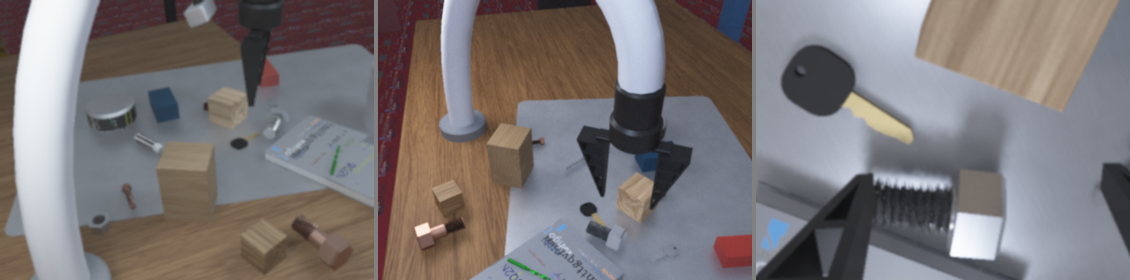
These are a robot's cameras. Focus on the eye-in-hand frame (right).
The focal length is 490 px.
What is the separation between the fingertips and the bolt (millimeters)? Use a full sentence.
Measured from the fingertips, the bolt is 45 mm away.
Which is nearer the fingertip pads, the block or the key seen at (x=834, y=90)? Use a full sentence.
When the block and the key seen at (x=834, y=90) are compared by distance to the fingertips, the closer is the block.
